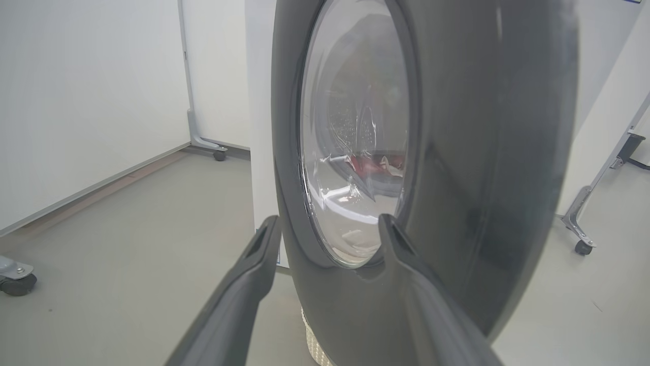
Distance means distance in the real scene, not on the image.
Euclidean the point at [152, 150]–the point at [65, 225]:
0.446 metres.
lens-to-point at [312, 352] distance:
0.457 metres.
the point at [592, 243] to the point at [253, 58] depth separation:
0.515 metres.
nearer the camera, the point at [152, 150] or the point at [65, 225]:
The point at [65, 225].
the point at [86, 208] observed depth:
0.690 metres.
depth of the point at [263, 72]:
0.452 metres.
